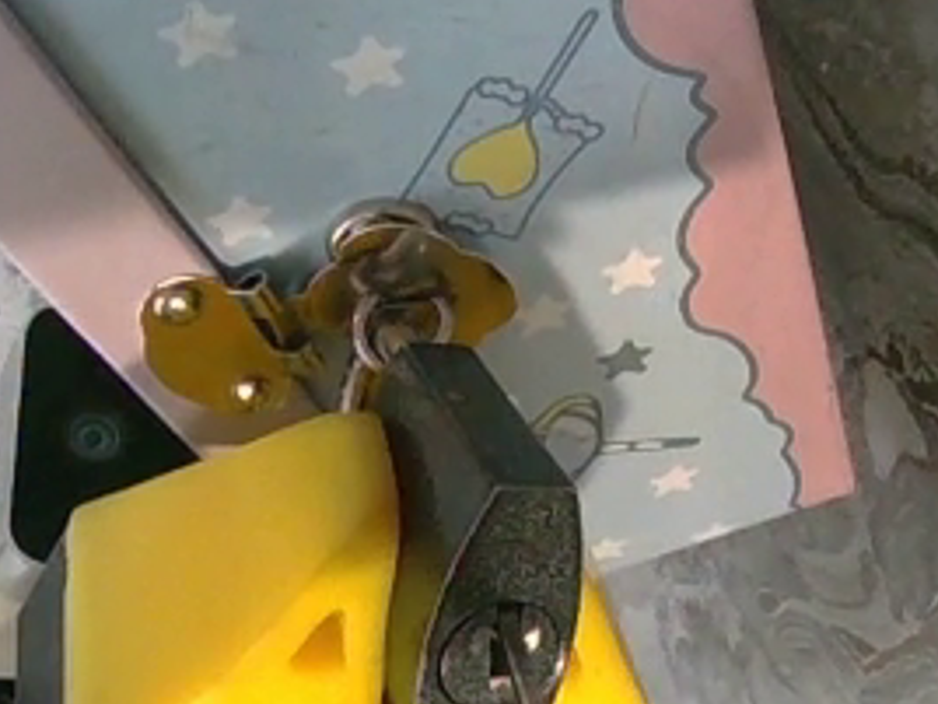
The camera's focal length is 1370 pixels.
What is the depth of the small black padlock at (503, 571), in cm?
11.8
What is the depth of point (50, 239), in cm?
12.7
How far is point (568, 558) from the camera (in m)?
0.115
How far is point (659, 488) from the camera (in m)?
0.173
